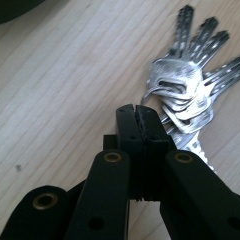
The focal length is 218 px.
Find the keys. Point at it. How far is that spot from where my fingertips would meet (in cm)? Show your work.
Where the fingertips would meet: pixel (132, 123), depth ≈ 11.2 cm
Keys: pixel (188, 84), depth ≈ 11.1 cm
Forward = object depth − fingertip depth = 11.1 − 11.2 = -0.1 cm
Right of the fingertips ≈ 2.9 cm
Down from the fingertips ≈ -2.0 cm
Total distance = √(forward² + right² + down²) = √((-0.1)² + 2.9² + (-2.0)²) = 3.5 cm
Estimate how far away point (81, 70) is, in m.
0.112
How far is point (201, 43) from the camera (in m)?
0.113
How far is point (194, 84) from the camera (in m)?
0.111
